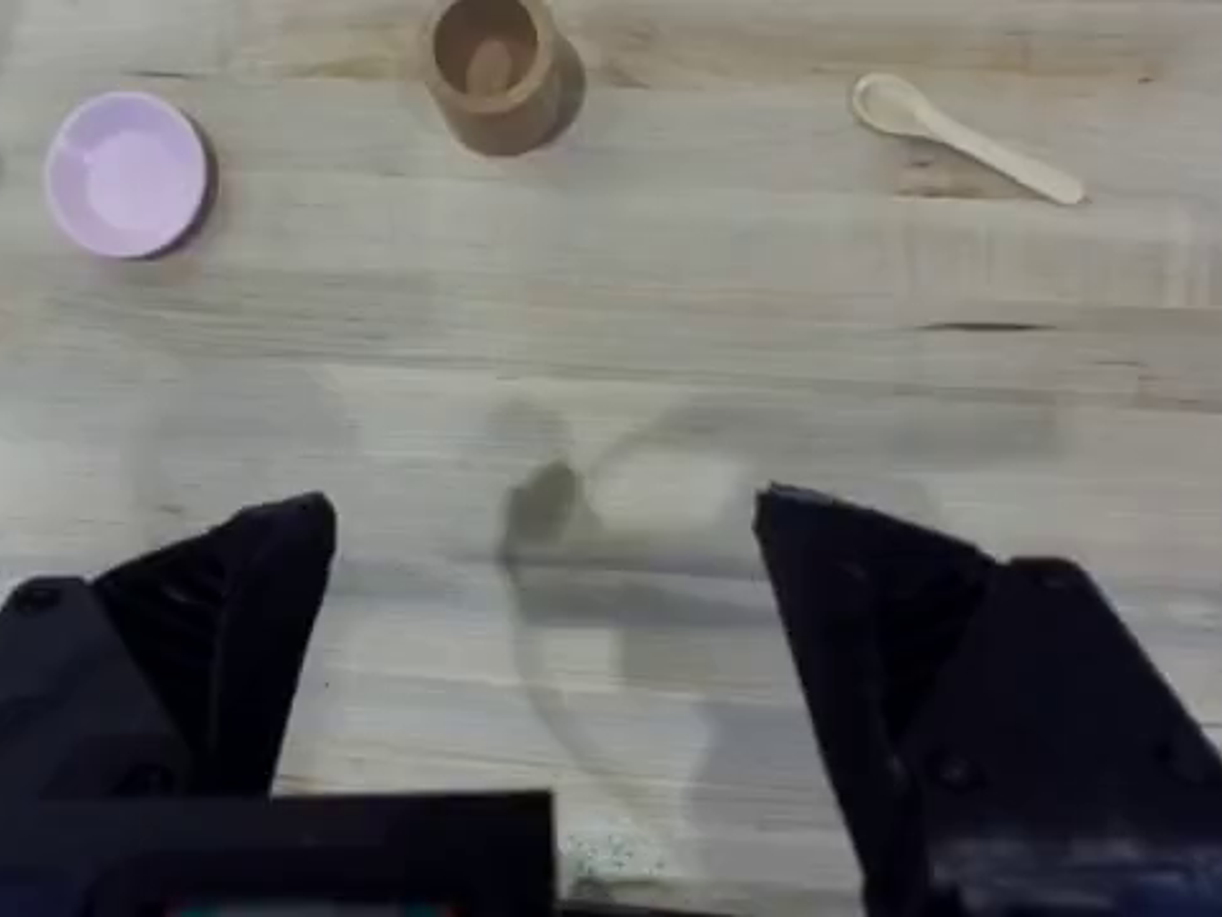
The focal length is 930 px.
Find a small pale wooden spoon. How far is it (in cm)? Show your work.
Location: (963, 136)
Edges: (853, 87), (1080, 201)
Size in pixels = sqrt((1080 - 853)^2 + (201 - 87)^2) = 254 px
True size: about 11.3 cm
Depth = focal length * true size / size in pixels = 930 * 11.3 / 254 = 41.4 cm
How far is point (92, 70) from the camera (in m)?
0.455
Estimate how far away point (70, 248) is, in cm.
45.5
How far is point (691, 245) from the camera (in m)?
0.432
